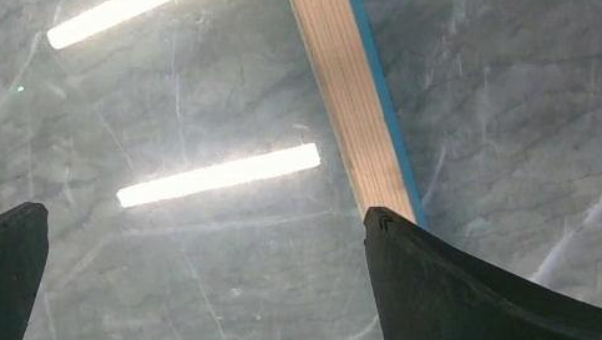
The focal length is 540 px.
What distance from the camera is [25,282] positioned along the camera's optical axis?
0.126 meters

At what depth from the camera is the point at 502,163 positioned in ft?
0.589

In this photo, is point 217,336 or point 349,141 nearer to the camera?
point 349,141

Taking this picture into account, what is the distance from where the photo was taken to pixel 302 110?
18.5 cm

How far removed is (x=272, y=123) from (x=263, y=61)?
0.073 ft

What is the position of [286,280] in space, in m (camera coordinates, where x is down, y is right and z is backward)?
(0.044, -0.007, -0.217)

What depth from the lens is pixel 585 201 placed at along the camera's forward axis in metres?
0.180

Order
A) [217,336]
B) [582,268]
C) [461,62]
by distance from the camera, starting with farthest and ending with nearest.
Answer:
[217,336], [582,268], [461,62]

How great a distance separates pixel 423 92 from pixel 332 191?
1.83 inches

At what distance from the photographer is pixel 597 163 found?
6.85 inches

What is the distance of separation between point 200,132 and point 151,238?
0.184ft

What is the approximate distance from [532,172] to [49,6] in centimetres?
17.4

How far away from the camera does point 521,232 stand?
0.188 m

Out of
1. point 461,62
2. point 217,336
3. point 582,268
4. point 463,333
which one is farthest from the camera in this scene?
point 217,336

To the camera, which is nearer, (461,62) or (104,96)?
(461,62)

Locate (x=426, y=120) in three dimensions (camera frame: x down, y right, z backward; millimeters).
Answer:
(-16, 39, -178)

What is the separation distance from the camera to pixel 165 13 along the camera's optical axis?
0.587 ft

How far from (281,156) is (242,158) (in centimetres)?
1.5

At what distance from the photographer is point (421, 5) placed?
0.163m

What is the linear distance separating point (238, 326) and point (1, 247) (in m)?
0.137

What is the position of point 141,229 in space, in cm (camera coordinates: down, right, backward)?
(2.5, -6.7, -22.2)

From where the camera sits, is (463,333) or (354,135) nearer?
(463,333)

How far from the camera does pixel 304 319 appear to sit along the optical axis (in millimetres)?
223
